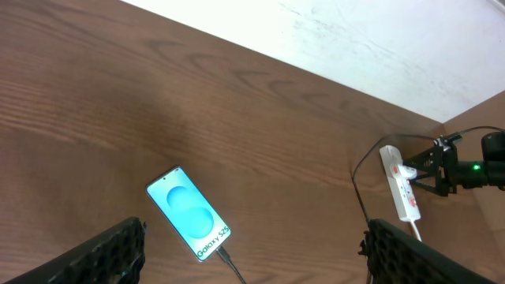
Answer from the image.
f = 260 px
Q: Jaw opening for the phone?
A: approximately 0.065 m
Q: Length of the phone (longest side)?
A: approximately 0.145 m
Q: Report the depth value at the phone.
A: approximately 0.405 m
